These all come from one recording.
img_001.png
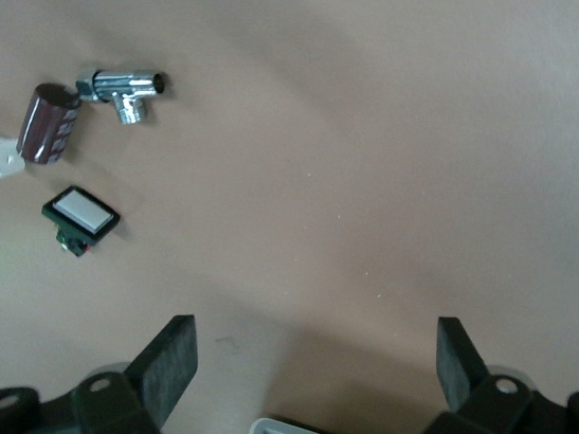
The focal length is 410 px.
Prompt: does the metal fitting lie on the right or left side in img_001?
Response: left

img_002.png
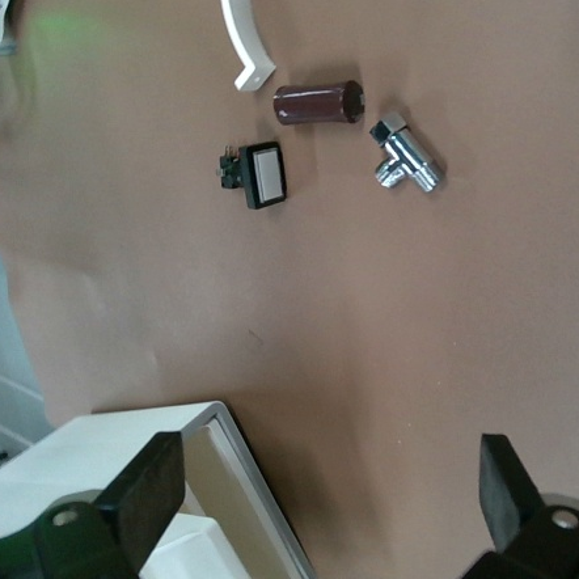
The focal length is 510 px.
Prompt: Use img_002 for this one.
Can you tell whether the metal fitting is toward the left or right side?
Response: right

